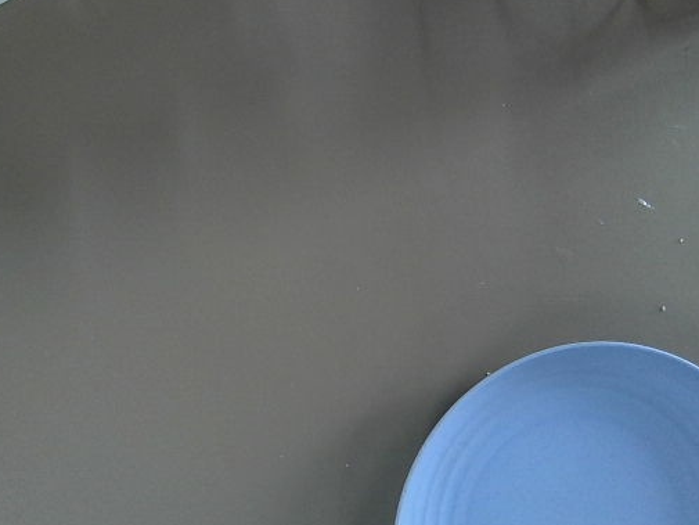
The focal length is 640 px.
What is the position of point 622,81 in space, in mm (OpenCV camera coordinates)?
(160, -107, 379)

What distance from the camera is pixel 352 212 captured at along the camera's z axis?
1.203 ft

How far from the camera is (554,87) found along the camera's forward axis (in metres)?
0.376

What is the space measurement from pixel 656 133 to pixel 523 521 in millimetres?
238

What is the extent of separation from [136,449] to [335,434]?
111 mm

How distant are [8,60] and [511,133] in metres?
0.286

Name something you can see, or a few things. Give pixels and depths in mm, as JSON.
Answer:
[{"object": "blue-grey plate", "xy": [591, 470], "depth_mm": 376}]

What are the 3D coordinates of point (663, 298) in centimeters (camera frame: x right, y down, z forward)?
(18.5, 2.1, 38.3)

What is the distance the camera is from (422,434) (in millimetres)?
371

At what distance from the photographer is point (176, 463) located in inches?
14.13

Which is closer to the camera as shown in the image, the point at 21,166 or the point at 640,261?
the point at 21,166

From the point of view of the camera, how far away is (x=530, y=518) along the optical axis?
37.3 cm

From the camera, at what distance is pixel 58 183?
35.3cm

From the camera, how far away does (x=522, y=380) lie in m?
0.360

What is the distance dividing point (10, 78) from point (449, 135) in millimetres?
248

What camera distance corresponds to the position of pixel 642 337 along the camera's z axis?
38.2 centimetres
